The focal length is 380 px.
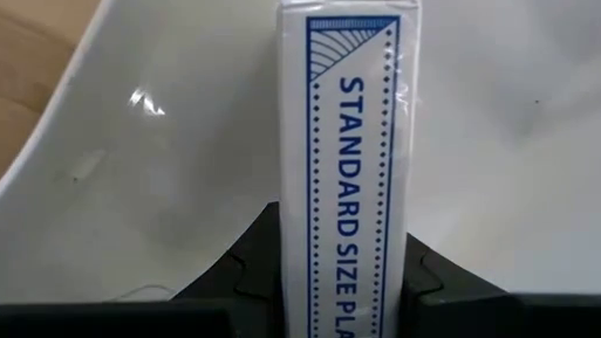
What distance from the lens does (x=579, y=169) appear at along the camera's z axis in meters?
0.15

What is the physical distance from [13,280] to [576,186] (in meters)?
0.21

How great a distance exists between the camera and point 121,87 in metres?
0.11

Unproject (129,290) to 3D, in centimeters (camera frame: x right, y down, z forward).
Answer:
(-6.0, 4.3, 13.2)

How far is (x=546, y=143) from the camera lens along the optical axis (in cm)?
14.4

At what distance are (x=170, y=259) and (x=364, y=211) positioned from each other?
9.3 cm

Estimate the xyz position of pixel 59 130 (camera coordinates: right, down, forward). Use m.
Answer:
(-0.072, -0.012, 0.111)

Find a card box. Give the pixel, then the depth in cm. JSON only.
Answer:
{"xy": [348, 161], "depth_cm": 5.8}

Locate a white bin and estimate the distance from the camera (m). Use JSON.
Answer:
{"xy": [524, 104], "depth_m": 0.136}

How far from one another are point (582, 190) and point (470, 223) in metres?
0.05

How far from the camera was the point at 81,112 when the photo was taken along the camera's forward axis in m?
0.11

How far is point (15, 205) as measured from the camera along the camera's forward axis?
11.6cm

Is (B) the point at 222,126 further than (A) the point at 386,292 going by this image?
Yes

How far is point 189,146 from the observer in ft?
0.39

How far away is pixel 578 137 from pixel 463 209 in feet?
0.17

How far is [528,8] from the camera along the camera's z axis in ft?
0.40

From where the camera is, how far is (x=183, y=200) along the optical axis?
0.409ft

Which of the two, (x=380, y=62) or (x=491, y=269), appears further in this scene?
(x=491, y=269)

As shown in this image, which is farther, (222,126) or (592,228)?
(592,228)
